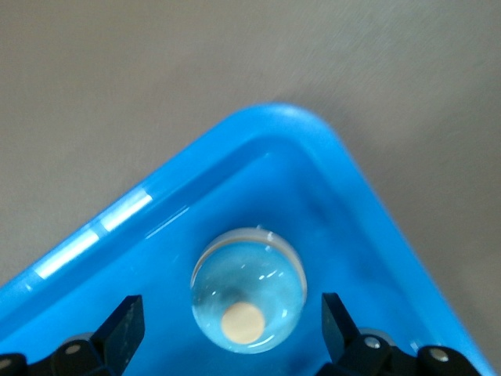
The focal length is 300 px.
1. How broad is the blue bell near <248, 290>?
It measures about 5.9 cm.
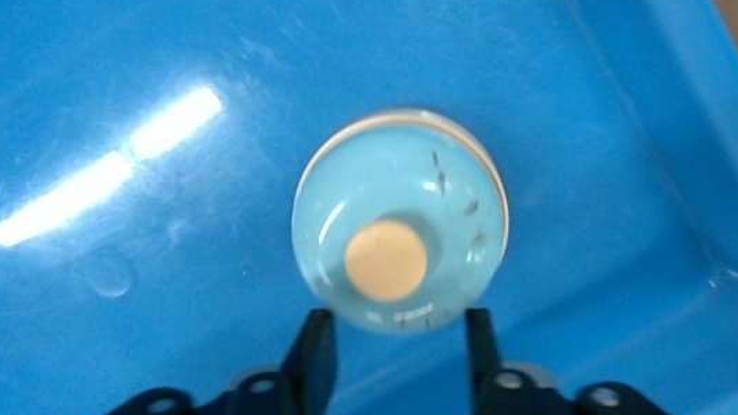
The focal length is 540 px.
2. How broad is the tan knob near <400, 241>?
It measures about 2.1 cm.
